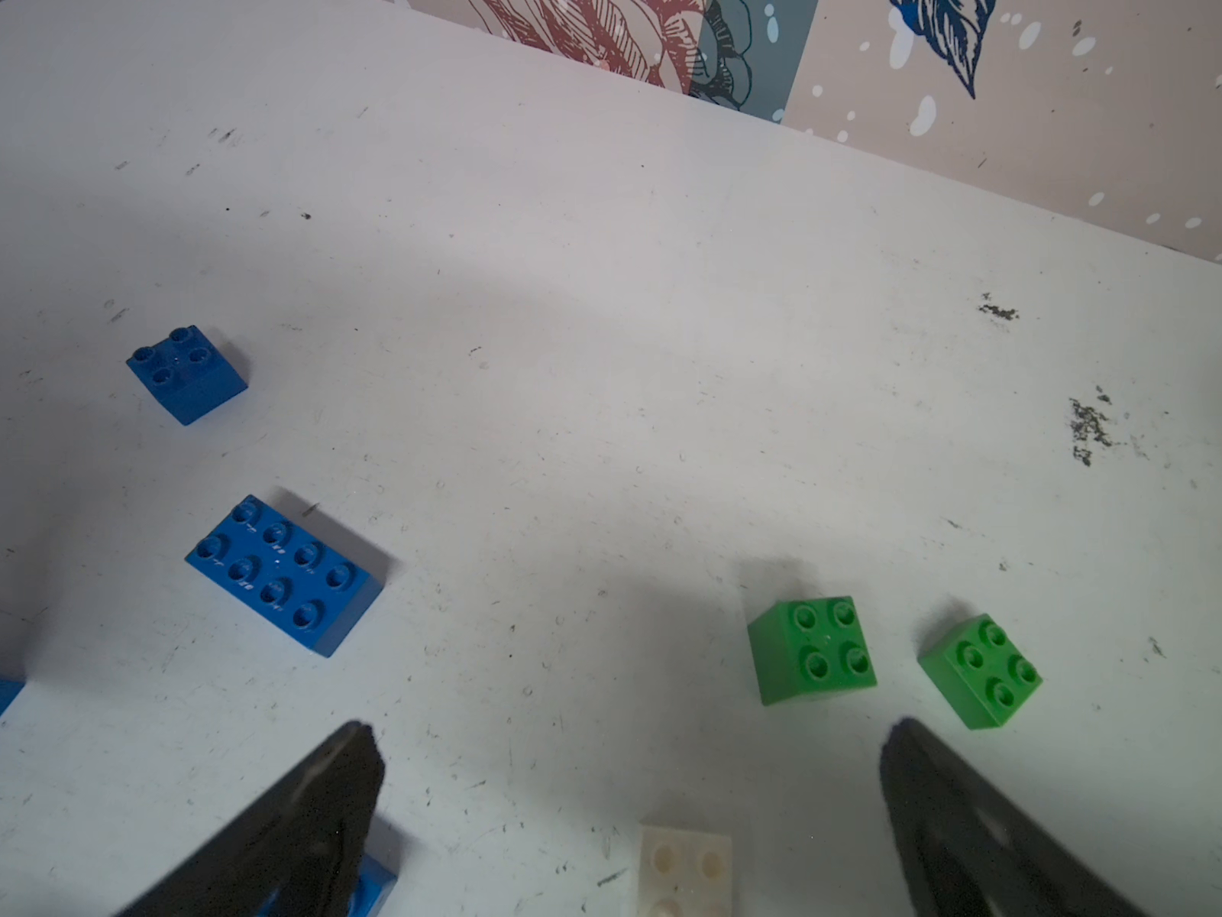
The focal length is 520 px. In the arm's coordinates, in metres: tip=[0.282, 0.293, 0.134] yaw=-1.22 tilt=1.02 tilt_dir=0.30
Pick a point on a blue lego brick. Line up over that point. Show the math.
Blue lego brick: at (261, 555)
Going straight down, the gripper lands at: (608, 773)
Gap right in the image ≈ -0.142 m
Gap up in the image ≈ 0.067 m
Image right, in the arm's axes = (cos(yaw), sin(yaw)) = (cos(-1.22), sin(-1.22)) = (0.344, -0.939)
Image up, in the arm's axes = (-sin(yaw), cos(yaw)) = (0.939, 0.344)
Move = gap right × image right + gap up × image up = -0.142 × (0.344, -0.939) + 0.067 × (0.939, 0.344) = (0.014, 0.156) m
Goal = tip + move = (0.282, 0.293) + (0.014, 0.156) = (0.296, 0.449) m
Distance to move = √(0.014² + 0.156²) = 0.157 m
Lined up to begin with (within 0.02 m)? 0.157 ≥ 0.02, so no
